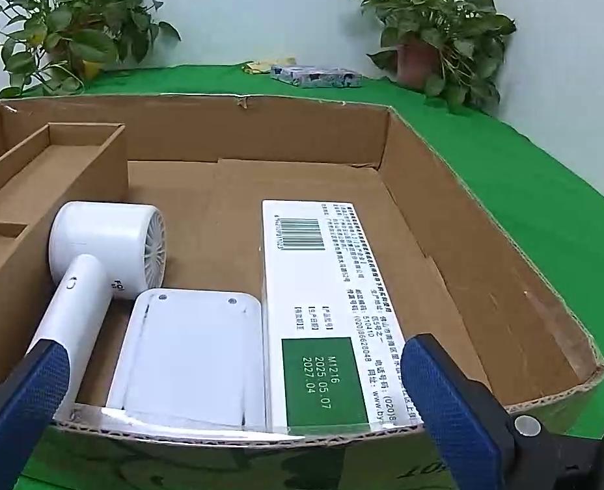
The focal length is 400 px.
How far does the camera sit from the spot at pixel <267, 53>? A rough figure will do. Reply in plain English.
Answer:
The depth of the spot at pixel <267, 53> is 104cm.
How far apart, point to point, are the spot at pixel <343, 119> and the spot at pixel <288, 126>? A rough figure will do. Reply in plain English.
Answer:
The spot at pixel <343, 119> and the spot at pixel <288, 126> are 6cm apart.
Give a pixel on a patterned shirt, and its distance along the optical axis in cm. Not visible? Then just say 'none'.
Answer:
none
